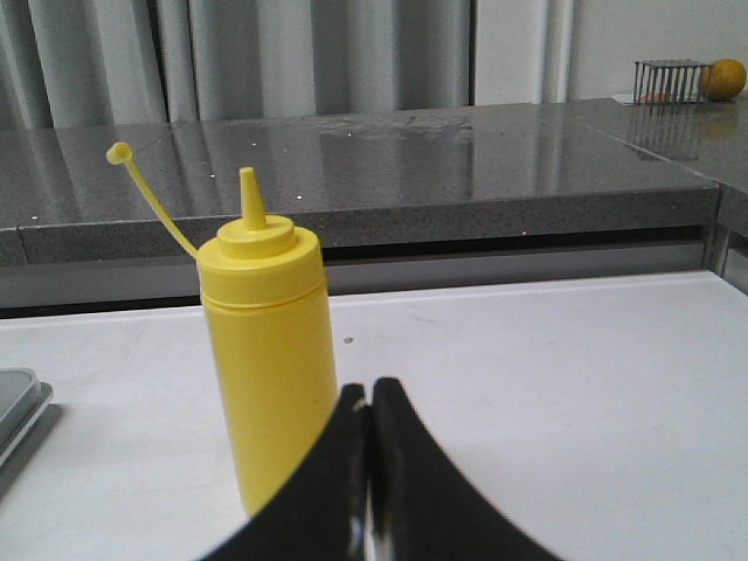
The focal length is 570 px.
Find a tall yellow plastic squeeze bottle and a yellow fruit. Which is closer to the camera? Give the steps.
Tall yellow plastic squeeze bottle: pixel (263, 285), depth ≈ 26.7 cm
Yellow fruit: pixel (722, 81), depth ≈ 100.9 cm
Comparison: 26.7 < 100.9
Closer: tall yellow plastic squeeze bottle
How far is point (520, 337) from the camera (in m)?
0.509
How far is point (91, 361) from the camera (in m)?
0.509
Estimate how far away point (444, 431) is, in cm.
40.1
